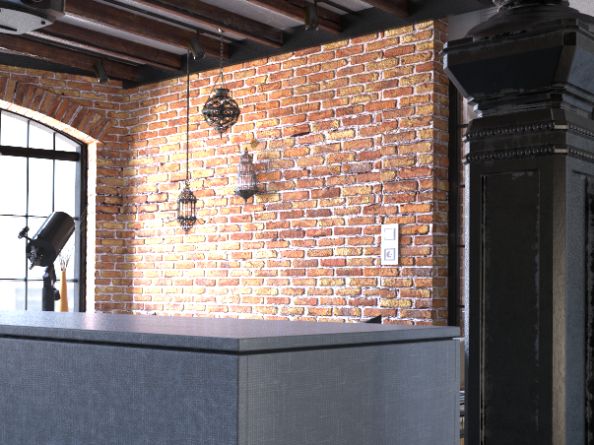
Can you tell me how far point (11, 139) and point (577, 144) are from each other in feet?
146

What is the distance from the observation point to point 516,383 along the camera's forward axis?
122cm

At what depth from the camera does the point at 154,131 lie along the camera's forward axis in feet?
23.2

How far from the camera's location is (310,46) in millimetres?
6046

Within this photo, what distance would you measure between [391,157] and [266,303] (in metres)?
1.41

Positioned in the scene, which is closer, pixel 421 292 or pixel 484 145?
pixel 484 145

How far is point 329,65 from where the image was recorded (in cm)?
597

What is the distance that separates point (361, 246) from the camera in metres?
5.71

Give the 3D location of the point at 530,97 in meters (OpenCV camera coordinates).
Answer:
(0.32, -0.17, 1.24)

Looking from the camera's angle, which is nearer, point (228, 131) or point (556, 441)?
point (556, 441)

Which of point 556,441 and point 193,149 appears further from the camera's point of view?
point 193,149

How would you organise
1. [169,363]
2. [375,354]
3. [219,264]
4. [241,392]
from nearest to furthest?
1. [241,392]
2. [169,363]
3. [375,354]
4. [219,264]

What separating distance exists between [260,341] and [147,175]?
6035mm

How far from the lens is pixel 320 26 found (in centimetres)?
571

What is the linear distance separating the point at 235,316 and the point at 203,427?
519 cm

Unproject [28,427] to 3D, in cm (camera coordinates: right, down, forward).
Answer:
(-46, 35, 147)

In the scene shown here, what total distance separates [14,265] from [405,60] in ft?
131

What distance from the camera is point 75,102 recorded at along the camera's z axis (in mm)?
7099

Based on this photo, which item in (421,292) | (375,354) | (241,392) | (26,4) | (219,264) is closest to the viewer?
(241,392)

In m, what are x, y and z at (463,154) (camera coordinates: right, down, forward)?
(1.03, -0.42, 5.51)

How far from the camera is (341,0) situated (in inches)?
220

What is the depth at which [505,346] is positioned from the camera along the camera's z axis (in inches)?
48.7

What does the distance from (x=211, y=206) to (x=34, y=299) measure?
38.5 m
